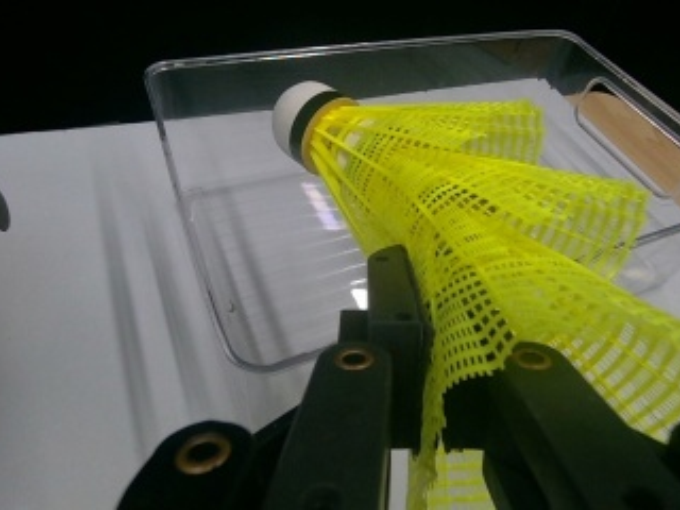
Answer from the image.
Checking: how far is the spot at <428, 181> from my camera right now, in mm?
98mm
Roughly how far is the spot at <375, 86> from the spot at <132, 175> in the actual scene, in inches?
5.8in
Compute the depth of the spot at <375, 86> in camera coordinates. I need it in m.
0.267m
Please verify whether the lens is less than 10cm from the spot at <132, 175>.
no
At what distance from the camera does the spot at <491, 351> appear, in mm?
71mm
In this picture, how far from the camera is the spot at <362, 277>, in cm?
24.2cm
